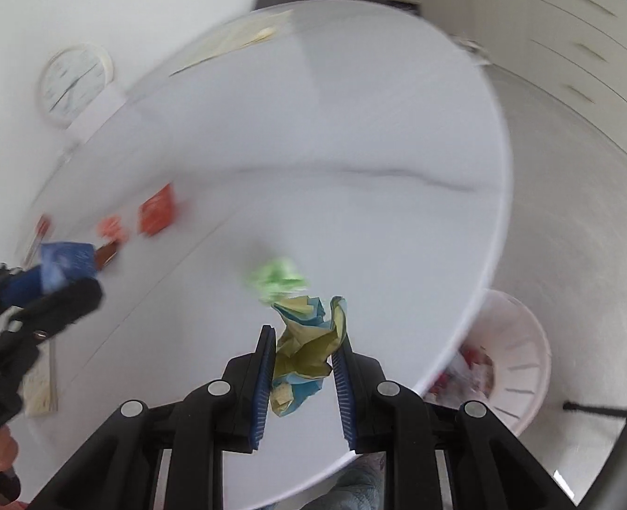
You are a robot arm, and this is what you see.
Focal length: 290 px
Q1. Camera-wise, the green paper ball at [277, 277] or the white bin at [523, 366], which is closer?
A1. The green paper ball.

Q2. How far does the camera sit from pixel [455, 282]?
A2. 20.0 cm.

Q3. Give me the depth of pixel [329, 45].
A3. 40.8 cm.

